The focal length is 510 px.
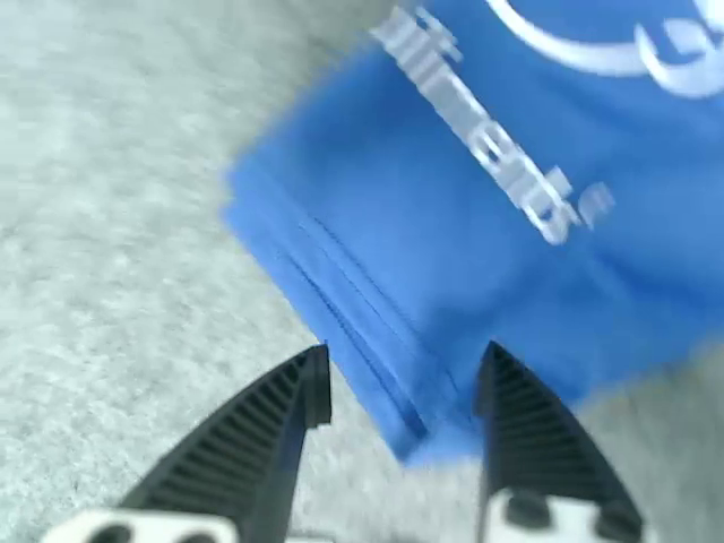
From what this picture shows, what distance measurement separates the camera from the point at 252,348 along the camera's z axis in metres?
0.219

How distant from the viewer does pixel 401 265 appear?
19.9cm

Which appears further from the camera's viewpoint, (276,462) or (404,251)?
(404,251)

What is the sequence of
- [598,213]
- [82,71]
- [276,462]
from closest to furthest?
[276,462] < [598,213] < [82,71]

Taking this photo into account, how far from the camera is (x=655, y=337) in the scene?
0.188m

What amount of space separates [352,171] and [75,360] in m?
0.155

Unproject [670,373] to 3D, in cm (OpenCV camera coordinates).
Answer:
(11.5, 3.8, 19.1)

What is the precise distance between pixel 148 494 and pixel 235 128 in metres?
0.154

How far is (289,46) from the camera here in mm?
193

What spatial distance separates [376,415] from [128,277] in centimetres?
12.2

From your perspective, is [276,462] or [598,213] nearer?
[276,462]

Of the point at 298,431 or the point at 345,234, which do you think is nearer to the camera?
the point at 298,431

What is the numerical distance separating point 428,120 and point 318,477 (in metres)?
0.156

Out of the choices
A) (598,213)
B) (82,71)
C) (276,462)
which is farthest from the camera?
(82,71)

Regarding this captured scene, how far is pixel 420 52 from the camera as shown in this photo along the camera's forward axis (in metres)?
0.185

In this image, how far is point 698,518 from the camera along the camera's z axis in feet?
0.651

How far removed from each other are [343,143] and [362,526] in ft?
0.534

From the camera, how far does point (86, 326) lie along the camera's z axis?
0.755 ft

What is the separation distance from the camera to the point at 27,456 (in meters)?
0.250

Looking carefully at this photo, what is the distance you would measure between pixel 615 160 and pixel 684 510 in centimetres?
13.9

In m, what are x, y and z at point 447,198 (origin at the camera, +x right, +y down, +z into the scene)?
(0.033, -0.028, 0.192)

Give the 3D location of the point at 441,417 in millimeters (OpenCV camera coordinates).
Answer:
(32, 58, 203)

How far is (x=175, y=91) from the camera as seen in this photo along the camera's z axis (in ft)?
0.669
